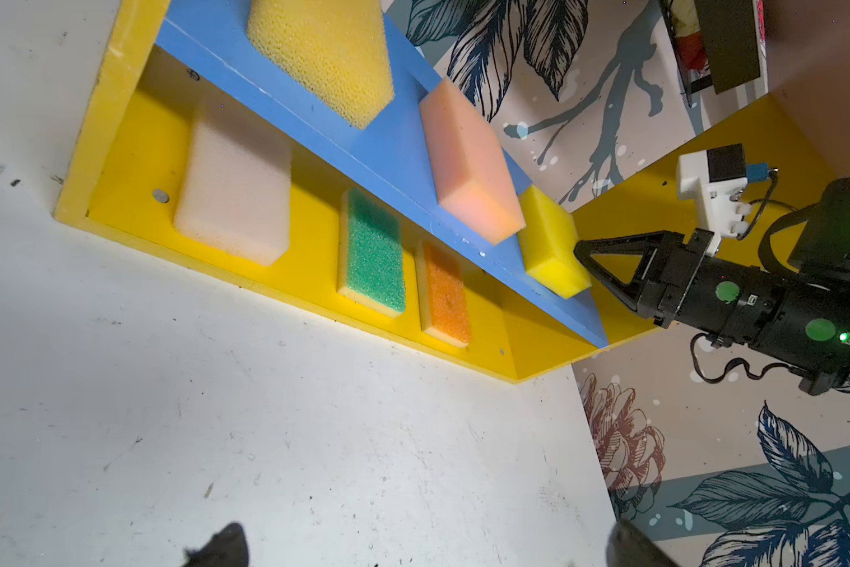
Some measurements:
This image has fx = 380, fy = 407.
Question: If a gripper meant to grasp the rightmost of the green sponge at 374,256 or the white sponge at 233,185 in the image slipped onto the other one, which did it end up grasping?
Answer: the white sponge

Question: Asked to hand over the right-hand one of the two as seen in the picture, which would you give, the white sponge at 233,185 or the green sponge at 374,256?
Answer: the green sponge

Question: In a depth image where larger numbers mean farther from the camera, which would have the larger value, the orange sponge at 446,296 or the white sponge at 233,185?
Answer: the orange sponge

